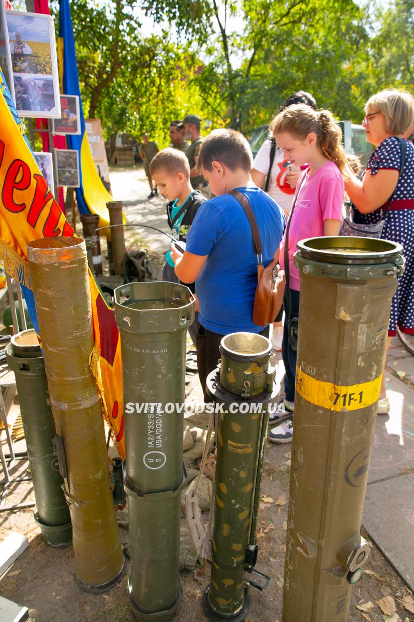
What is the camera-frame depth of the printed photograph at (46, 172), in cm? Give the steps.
Opposite edges: (34, 151), (54, 195)
True size parallel to the image plane ≈ 38.0 cm
Size in pixels = √((54 − 34)² + (195 − 151)²) = 48 px
Focal length ≈ 440 px
Distance = focal length × true size / size in pixels = 440 × 38.0 / 48 = 348.3 cm
